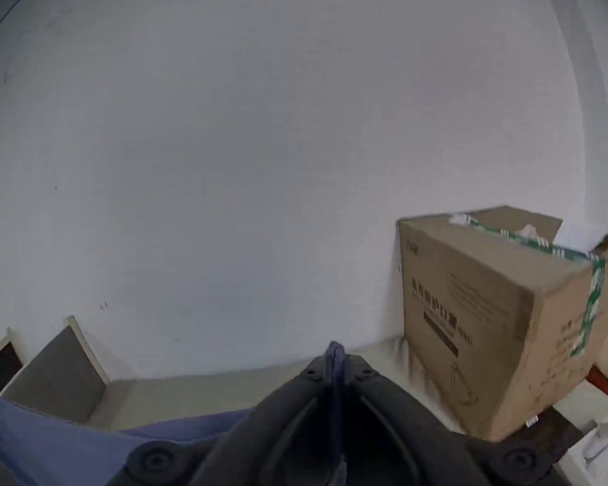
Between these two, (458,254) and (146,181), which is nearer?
(458,254)

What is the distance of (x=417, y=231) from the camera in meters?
0.74

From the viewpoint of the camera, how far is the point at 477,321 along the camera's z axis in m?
0.47

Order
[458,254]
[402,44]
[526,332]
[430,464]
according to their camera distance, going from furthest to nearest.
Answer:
[402,44]
[458,254]
[526,332]
[430,464]

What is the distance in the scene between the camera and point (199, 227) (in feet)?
2.72

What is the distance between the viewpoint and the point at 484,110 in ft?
2.41

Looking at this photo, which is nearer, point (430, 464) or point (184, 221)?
point (430, 464)

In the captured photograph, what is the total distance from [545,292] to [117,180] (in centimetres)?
123.3

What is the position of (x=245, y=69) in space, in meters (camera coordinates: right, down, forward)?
(-0.203, -0.559, 0.692)

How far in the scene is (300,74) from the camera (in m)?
0.71

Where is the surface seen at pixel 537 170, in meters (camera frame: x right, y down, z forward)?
(1.049, -0.353, 0.791)

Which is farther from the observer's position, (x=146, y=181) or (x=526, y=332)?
(x=146, y=181)

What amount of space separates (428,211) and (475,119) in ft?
1.40

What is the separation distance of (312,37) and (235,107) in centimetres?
34.7

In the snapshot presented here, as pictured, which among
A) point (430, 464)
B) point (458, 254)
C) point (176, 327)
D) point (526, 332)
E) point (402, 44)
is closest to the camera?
point (430, 464)

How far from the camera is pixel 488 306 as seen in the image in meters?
0.42

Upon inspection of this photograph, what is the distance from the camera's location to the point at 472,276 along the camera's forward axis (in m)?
0.48

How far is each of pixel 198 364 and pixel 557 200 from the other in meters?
1.90

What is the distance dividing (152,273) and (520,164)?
1.57 m

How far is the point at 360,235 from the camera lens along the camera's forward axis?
873mm

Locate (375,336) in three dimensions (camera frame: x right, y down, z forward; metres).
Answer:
(0.295, 0.392, 0.986)

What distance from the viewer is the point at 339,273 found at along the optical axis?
0.91m

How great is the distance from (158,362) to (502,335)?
1.26 m
